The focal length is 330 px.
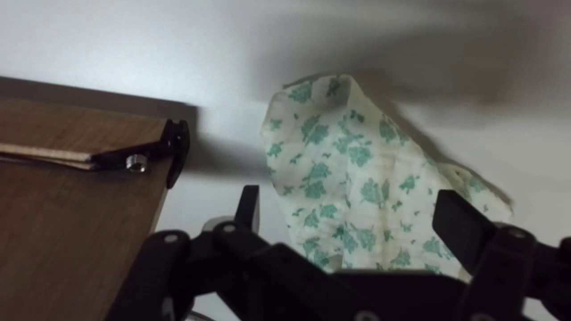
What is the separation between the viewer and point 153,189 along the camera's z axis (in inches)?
7.30

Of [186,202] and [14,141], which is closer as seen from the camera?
[14,141]

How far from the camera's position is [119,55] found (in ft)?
0.644

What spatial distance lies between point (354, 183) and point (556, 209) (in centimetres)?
18.4

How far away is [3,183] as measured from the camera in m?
0.173

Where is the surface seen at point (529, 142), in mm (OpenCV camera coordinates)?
(171, -13, 231)

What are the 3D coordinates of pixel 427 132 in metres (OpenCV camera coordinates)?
(0.097, -0.020, 0.225)

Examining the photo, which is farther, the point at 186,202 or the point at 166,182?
the point at 186,202

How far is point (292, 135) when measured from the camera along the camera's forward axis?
20.6cm

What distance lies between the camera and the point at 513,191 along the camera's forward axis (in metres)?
0.251

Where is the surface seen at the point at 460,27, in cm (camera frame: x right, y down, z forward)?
(10.2, -7.9, 19.2)

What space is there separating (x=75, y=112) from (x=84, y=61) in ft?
0.106

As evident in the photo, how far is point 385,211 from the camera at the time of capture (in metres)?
0.210

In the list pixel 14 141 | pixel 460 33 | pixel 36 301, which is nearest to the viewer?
pixel 36 301

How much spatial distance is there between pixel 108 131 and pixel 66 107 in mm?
33

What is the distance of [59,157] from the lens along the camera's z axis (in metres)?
0.175

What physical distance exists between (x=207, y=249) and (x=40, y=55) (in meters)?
0.173

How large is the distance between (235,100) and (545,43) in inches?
7.58

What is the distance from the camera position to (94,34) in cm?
19.0

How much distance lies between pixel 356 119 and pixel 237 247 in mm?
119

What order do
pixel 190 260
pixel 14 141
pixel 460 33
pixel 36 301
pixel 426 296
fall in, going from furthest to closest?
1. pixel 460 33
2. pixel 14 141
3. pixel 36 301
4. pixel 190 260
5. pixel 426 296

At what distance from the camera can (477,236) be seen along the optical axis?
12.7 centimetres
